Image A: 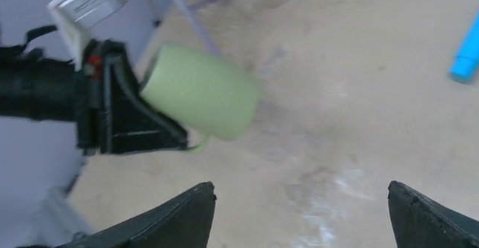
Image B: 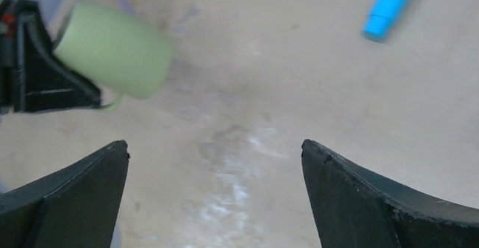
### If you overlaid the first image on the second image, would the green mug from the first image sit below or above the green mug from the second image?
below

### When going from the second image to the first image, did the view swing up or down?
up

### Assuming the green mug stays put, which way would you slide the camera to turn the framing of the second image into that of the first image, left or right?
left

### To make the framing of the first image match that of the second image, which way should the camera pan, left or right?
right

